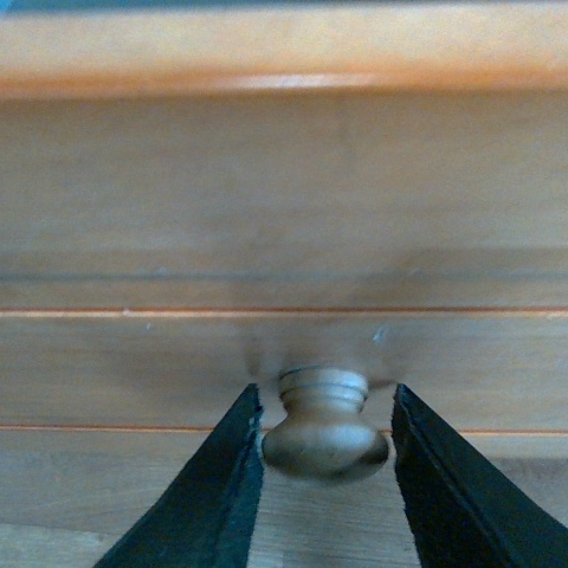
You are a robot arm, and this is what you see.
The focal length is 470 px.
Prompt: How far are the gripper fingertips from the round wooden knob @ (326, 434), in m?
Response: 0.020 meters

